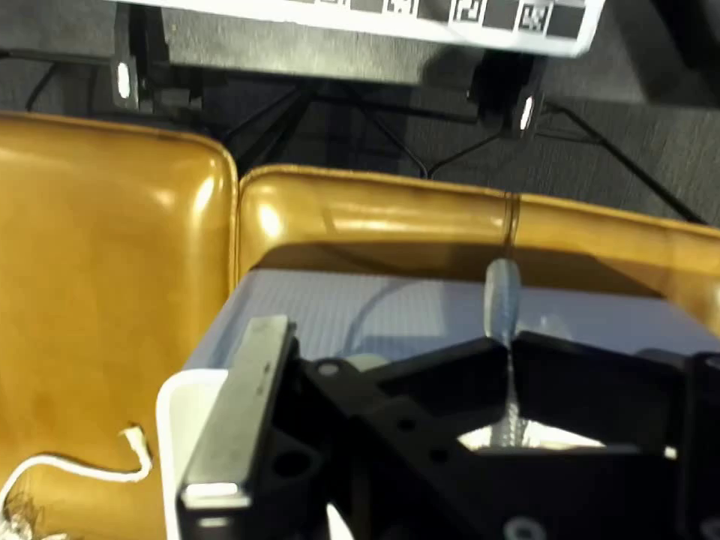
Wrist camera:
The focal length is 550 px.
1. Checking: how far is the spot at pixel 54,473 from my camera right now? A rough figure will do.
Around 56 centimeters.
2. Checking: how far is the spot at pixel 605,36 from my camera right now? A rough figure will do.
Around 38 centimeters.
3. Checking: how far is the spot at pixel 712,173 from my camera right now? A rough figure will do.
Around 116 centimeters.
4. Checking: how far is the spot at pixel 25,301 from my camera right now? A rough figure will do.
Around 49 centimeters.
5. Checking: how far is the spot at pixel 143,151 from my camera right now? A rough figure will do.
Around 43 centimeters.
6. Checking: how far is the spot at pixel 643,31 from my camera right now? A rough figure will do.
Around 37 centimeters.
